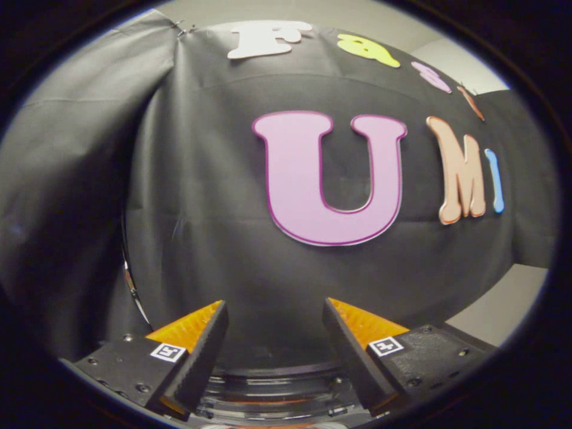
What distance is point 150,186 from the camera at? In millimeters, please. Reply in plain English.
The range from the camera to point 150,186 is 270mm.

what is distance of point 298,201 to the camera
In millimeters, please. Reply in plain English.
Measured from the camera, point 298,201 is 341mm away.

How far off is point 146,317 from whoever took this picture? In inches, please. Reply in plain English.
Relative to the camera, point 146,317 sits at a depth of 9.8in.

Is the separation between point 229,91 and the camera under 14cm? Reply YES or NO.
NO.

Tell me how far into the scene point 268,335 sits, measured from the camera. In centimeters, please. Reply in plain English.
From the viewpoint of this photo, point 268,335 is 34.2cm away.

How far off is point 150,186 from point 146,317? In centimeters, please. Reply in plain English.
Going straight from point 146,317 to point 150,186 covers 28.7cm.

